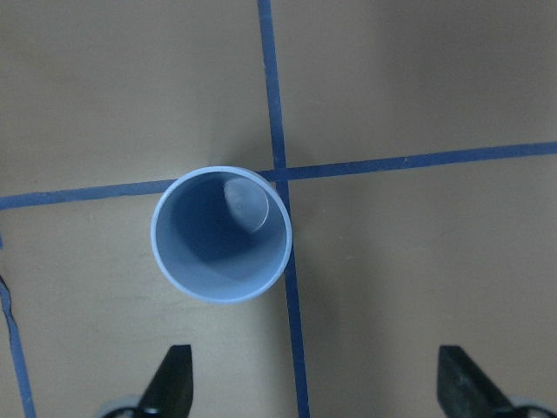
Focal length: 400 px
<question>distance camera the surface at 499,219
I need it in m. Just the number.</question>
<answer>0.310</answer>
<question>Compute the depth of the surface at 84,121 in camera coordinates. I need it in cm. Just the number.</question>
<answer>29.8</answer>
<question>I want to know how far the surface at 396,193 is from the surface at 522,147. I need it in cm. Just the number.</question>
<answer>10.0</answer>
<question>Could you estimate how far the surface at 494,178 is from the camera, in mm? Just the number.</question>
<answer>305</answer>
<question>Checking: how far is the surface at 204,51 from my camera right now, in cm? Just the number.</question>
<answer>29.0</answer>
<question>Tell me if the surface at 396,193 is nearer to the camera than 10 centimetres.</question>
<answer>Nope</answer>
